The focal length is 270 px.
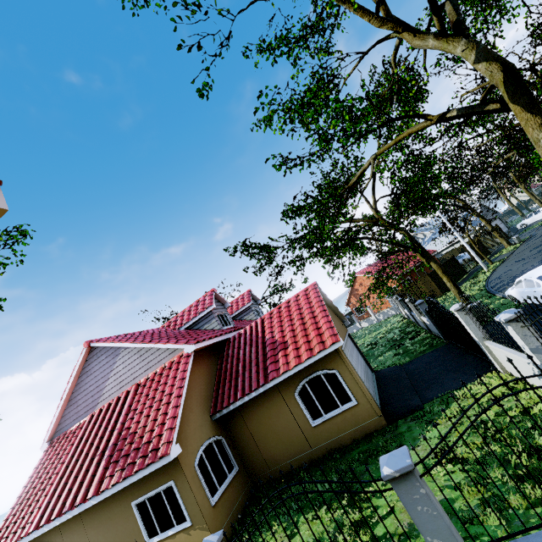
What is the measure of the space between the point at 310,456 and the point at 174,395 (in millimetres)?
5738

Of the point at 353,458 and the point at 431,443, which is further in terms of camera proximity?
the point at 353,458

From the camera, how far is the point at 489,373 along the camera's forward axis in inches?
352

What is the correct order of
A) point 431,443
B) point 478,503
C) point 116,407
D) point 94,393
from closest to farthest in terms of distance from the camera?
1. point 478,503
2. point 431,443
3. point 116,407
4. point 94,393

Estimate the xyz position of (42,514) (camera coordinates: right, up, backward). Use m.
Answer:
(-8.67, -9.25, -10.30)

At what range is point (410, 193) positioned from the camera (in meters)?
15.3

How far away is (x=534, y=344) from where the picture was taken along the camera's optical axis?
18.9 feet

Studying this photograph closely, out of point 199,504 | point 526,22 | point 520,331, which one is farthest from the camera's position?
point 526,22

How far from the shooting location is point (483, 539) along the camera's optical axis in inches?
177

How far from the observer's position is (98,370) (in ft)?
46.2

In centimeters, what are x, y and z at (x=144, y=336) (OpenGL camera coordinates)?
(-678, -351, -1451)

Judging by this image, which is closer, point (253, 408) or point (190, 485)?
point (190, 485)

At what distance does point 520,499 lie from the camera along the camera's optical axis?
478 cm

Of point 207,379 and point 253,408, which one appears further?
point 207,379

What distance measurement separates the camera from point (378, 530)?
5824 millimetres

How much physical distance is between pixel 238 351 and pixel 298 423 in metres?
4.43

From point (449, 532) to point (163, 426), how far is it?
352 inches

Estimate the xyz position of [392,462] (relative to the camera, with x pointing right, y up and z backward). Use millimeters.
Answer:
(1601, -2527, -3570)

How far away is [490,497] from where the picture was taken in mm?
5105

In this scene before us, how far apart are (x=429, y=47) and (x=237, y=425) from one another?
14.4 m

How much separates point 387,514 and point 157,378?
32.3 feet

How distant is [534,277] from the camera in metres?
11.6

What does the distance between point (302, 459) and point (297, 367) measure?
361 centimetres
